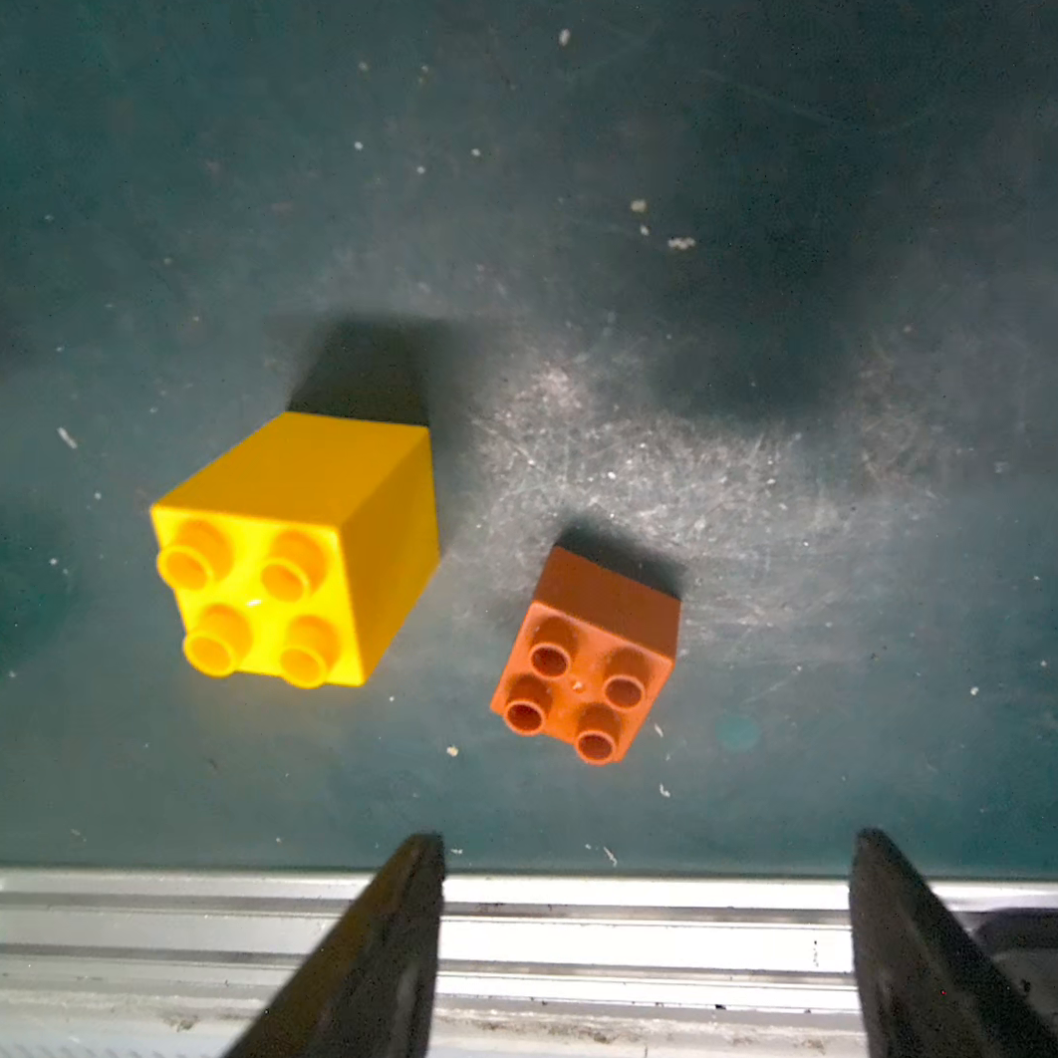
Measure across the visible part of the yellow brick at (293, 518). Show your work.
True size ≈ 5.1 cm
Edge pixels: (289, 413), (301, 686)
Apparent size = sqrt((301 - 289)^2 + (686 - 413)^2) = 273 px
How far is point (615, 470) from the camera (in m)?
0.141
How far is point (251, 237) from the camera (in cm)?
12.8
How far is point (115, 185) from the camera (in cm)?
12.6
